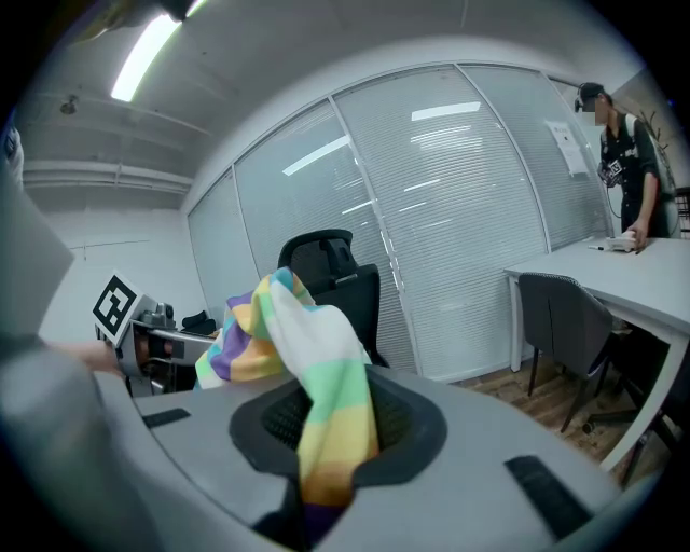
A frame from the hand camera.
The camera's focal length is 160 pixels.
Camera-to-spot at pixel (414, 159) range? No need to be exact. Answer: roughly 82 centimetres
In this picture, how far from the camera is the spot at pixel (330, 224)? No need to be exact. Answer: roughly 105 centimetres
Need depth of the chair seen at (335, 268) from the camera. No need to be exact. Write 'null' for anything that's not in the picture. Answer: roughly 48 centimetres
